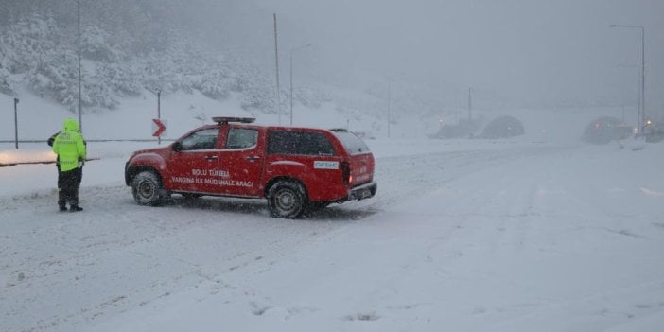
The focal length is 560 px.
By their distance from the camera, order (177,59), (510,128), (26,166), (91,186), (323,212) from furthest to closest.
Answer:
1. (510,128)
2. (177,59)
3. (26,166)
4. (91,186)
5. (323,212)

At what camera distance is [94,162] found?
20797mm

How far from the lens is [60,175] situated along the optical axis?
10500 millimetres

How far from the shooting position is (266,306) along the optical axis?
206 inches

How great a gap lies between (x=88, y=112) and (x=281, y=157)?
3806 cm

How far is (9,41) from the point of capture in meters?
46.2

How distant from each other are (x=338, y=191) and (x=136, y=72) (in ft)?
162

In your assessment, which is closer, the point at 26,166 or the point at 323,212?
the point at 323,212

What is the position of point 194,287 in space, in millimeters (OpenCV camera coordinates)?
(-1444, 1270, 5875)

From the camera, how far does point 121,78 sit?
49719 mm

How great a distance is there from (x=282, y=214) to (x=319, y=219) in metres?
0.69

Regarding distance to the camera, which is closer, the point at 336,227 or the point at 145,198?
the point at 336,227

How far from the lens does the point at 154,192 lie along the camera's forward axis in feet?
36.5

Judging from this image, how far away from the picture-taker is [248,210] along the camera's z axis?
11148 mm

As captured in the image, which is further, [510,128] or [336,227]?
[510,128]

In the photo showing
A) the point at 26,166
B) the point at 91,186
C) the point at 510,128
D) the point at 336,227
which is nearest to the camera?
the point at 336,227

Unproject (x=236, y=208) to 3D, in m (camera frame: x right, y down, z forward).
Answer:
(-1.93, 0.87, 11.38)

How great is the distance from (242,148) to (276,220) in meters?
1.63

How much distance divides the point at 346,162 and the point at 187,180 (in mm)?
3283

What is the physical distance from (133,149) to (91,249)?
2385 centimetres

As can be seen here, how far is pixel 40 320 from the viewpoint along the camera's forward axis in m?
4.96

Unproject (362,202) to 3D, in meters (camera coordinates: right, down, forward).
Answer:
(0.69, 0.83, 12.60)

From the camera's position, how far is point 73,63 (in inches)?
1902
